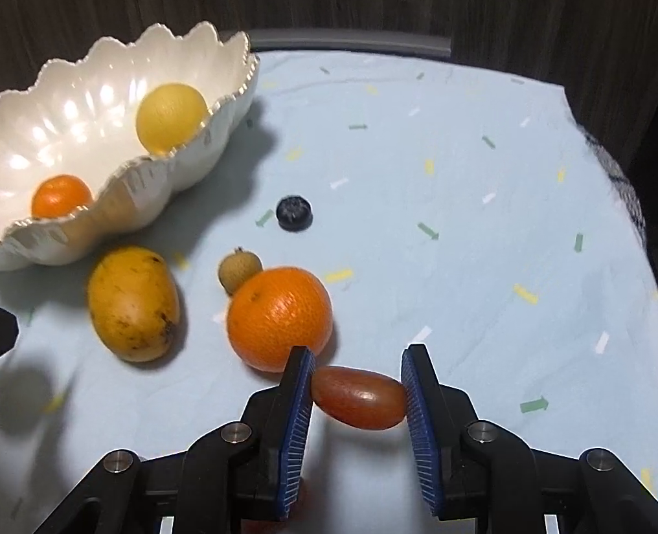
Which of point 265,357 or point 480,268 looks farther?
point 480,268

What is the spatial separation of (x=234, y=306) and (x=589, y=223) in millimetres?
216

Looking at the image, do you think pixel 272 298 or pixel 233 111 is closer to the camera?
pixel 272 298

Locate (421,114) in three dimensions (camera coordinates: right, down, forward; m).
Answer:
(0.075, -0.126, 0.306)

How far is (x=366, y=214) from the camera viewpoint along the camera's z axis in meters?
0.236

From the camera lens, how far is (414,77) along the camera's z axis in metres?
0.351

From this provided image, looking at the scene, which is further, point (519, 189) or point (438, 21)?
point (438, 21)

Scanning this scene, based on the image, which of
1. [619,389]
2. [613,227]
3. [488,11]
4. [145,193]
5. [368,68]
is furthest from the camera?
[488,11]

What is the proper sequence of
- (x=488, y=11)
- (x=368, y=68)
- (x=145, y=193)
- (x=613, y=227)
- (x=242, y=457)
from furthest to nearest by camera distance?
(x=488, y=11)
(x=368, y=68)
(x=613, y=227)
(x=145, y=193)
(x=242, y=457)

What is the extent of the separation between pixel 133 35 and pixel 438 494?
0.880 metres

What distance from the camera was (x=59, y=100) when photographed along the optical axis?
306mm

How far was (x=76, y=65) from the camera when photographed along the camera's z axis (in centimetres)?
30.9

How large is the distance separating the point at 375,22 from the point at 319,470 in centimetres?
65.2

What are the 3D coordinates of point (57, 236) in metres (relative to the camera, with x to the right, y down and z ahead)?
(-0.137, -0.014, 0.167)

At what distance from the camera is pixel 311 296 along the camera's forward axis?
161 mm

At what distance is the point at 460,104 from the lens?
1.033 ft

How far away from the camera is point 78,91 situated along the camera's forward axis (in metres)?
0.315

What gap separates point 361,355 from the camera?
179mm

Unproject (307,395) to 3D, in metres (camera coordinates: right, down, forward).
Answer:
(-0.006, 0.034, 0.103)

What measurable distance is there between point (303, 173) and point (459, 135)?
126mm

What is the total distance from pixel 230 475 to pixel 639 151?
2.736ft

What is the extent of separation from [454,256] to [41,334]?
0.805ft

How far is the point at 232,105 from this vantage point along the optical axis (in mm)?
212
